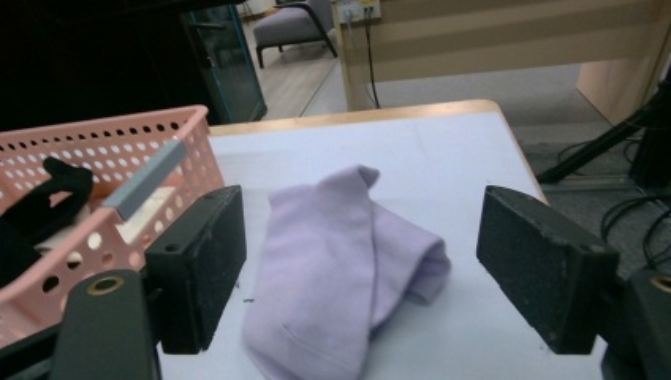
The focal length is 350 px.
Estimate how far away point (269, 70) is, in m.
3.25
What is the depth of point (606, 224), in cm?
105.5
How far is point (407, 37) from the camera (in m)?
1.35
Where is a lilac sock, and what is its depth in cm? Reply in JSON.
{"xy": [333, 254], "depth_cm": 21.2}
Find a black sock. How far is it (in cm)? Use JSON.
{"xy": [48, 197], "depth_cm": 29.0}
